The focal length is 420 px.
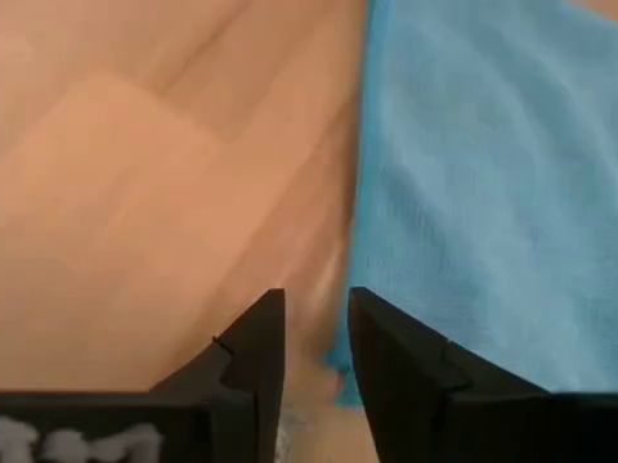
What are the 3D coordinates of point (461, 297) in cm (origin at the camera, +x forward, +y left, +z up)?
(14.3, -5.0, -2.2)

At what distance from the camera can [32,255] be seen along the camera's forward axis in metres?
0.099

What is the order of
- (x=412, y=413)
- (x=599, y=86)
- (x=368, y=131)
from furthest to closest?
(x=599, y=86)
(x=368, y=131)
(x=412, y=413)

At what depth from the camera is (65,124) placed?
112 mm

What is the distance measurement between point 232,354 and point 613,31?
0.261 m

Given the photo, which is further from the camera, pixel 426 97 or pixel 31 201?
pixel 426 97

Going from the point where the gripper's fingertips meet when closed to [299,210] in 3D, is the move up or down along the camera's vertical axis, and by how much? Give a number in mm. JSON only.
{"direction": "up", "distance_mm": 26}

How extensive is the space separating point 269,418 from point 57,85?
108 mm

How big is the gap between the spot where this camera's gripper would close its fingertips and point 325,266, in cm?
2.0

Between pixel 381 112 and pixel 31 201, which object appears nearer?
pixel 31 201

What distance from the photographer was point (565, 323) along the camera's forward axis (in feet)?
0.510

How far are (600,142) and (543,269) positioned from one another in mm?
75

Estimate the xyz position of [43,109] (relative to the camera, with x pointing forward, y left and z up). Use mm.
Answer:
(111, 75, 34)

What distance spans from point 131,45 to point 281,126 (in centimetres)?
5.4

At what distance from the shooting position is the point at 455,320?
13.9 centimetres

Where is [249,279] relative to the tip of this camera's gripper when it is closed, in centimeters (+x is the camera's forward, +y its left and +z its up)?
(0.8, 1.8, 0.5)

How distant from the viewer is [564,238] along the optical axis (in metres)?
0.168

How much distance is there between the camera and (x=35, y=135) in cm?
10.8

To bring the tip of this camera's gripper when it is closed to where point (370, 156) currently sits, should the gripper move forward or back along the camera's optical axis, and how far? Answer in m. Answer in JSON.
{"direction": "forward", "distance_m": 0.037}

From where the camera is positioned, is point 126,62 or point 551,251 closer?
point 126,62

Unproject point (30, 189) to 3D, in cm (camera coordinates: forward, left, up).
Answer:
(10.3, 7.3, 1.1)

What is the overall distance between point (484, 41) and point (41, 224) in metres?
0.187

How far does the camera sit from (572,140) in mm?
187

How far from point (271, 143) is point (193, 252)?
0.147 ft

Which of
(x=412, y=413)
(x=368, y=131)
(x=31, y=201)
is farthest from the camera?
(x=368, y=131)

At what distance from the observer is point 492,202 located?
0.161 metres

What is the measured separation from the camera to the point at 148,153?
11.8 cm
